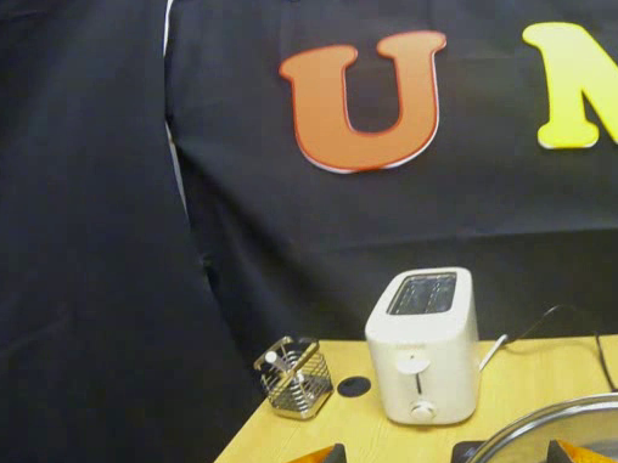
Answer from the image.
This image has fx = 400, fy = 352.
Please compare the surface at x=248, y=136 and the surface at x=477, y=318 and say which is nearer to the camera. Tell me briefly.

the surface at x=477, y=318

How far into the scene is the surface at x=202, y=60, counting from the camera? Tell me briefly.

About 75.7 centimeters.

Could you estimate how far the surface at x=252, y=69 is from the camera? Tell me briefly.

73.1 centimeters.

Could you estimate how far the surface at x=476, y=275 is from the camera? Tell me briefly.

62.1 centimeters, roughly.

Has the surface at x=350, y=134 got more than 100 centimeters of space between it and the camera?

No

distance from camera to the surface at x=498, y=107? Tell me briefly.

Roughly 57.9 centimeters.

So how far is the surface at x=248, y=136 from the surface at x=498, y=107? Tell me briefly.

~46.5 centimeters

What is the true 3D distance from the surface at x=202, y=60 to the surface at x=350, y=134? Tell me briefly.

Straight line: 40.7 centimeters.

